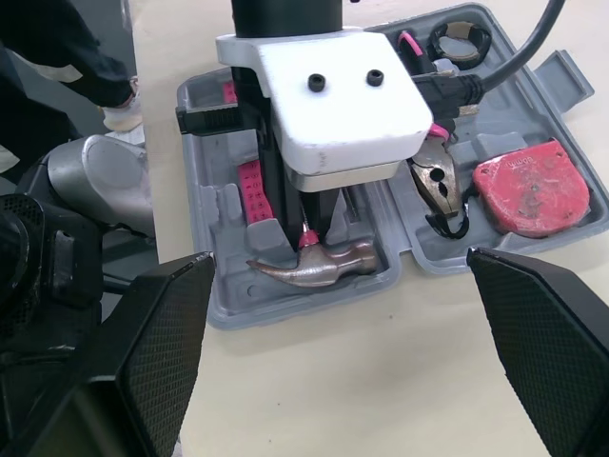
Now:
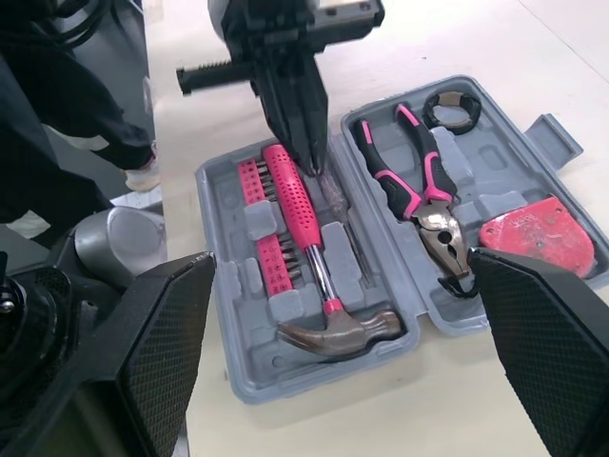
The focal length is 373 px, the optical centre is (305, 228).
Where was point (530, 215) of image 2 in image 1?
[528, 158]
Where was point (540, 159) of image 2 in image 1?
[547, 100]
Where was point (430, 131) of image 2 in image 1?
[433, 63]
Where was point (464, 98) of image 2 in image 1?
[474, 30]
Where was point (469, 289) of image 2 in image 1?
[456, 231]
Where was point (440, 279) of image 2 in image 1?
[427, 216]
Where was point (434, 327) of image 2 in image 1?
[417, 265]
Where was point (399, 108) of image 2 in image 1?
[402, 35]
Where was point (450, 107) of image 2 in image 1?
[458, 39]
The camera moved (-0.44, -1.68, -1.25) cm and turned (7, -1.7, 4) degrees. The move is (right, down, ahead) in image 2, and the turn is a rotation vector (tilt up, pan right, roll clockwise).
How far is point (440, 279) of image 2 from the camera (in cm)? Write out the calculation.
Same point in image 1: (427, 216)
Lens distortion: small
Corrected for the turn = (427, 216) rotated by (-7, 1.7, -4) degrees = (440, 253)
Disparity in y = 253 − 279 = -26 px
Pixels from centre = 253 − 228 = 25 px
Depth = (focal length × move down − pixels from centre × move ahead) ÷ disparity = (373 × (-1.68) − 25 × (-1.25)) ÷ (-26) = (-626.64 − (-31.25)) ÷ (-26) = -595.39 ÷ (-26) = 22.9 cm
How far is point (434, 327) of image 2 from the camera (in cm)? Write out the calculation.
Same point in image 1: (417, 265)
Lens distortion: small
Corrected for the turn = (417, 265) rotated by (-7, 1.7, -4) degrees = (435, 304)
Disparity in y = 304 − 327 = -23 px
Pixels from centre = 304 − 228 = 76 px
Depth = (focal length × move down − pixels from centre × move ahead) ÷ disparity = (373 × (-1.68) − 76 × (-1.25)) ÷ (-23) = (-626.64 − (-95)) ÷ (-23) = -531.64 ÷ (-23) = 23.1 cm
